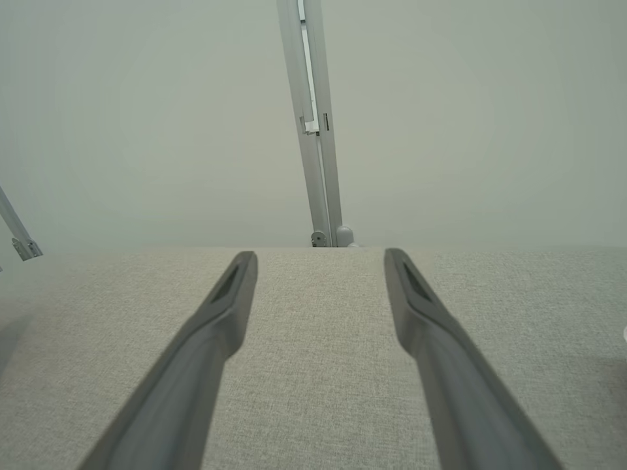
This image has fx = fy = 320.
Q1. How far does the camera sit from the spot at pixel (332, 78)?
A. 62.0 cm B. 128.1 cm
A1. A.

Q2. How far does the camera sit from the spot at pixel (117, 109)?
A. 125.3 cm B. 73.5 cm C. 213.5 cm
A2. B.

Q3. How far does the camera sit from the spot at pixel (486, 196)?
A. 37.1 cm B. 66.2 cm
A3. B.

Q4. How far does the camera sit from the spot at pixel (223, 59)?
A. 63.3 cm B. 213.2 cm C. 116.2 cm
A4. A.

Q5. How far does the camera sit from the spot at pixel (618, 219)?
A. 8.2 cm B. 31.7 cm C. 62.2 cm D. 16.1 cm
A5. C.

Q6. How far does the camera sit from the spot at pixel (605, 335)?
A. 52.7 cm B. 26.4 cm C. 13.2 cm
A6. B.

